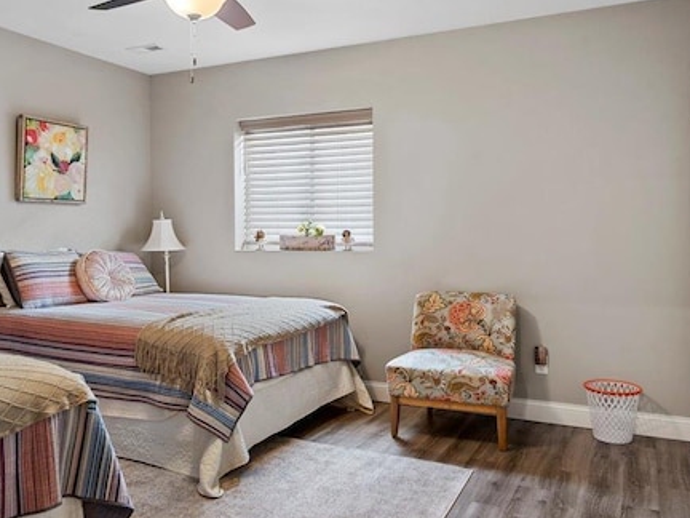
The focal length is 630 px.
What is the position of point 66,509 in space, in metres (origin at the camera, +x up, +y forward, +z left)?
(-0.87, 2.16, 0.97)

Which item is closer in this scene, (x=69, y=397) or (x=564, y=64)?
(x=69, y=397)

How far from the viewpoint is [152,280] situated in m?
4.83

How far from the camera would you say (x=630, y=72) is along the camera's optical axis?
3816mm

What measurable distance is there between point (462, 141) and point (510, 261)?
853mm

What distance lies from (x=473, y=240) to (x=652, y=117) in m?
1.27

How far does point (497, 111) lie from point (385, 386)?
80.1 inches

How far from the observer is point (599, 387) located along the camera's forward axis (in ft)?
12.7

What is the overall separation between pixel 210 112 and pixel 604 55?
2.95 metres

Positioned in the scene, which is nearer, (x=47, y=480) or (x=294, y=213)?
(x=47, y=480)

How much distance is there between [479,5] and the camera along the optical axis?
3.77 m

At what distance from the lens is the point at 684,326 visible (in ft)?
12.4

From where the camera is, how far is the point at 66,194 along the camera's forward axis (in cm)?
452

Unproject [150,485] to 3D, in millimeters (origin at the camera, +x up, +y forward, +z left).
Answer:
(-1078, 3000, 929)

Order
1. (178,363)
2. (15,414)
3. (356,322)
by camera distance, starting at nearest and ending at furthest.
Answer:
(15,414)
(178,363)
(356,322)

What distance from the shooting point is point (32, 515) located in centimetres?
202

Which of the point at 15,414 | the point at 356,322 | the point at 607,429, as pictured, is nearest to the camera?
the point at 15,414

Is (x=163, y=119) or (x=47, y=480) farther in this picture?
(x=163, y=119)

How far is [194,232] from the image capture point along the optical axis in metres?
5.23

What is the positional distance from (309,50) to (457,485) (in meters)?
3.15

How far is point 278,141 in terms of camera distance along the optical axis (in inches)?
198

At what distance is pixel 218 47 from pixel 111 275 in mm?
1813

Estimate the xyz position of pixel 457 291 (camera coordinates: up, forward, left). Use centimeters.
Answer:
(-22, 428, -75)
